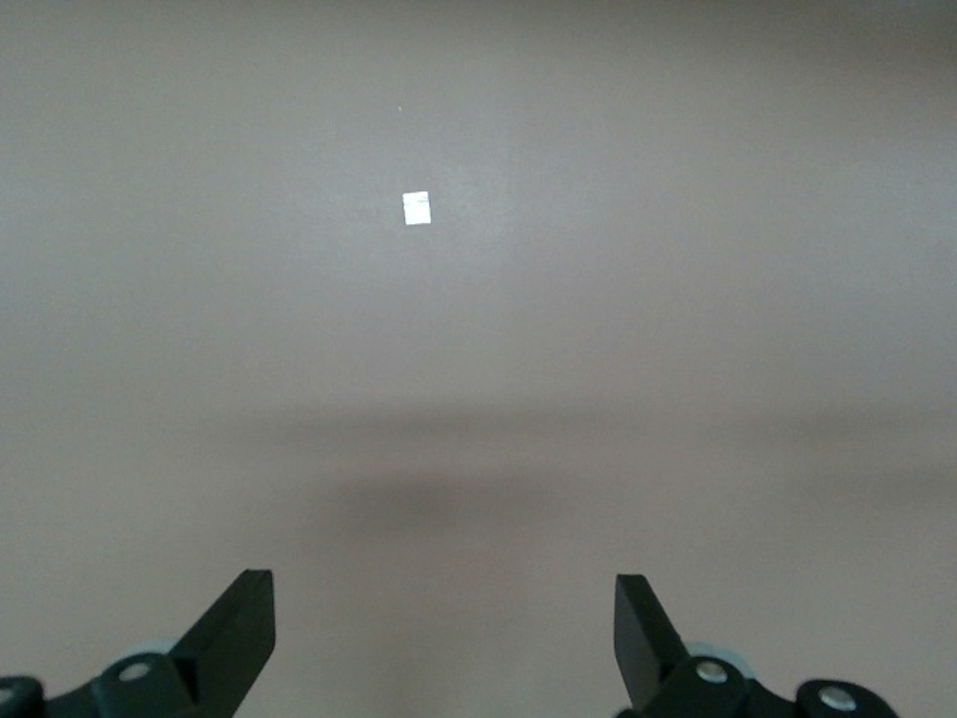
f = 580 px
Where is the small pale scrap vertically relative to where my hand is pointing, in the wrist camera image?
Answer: 18.4cm up.
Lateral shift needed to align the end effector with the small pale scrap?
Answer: 5.7cm to the left.
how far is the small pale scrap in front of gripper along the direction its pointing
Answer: 40.4cm.
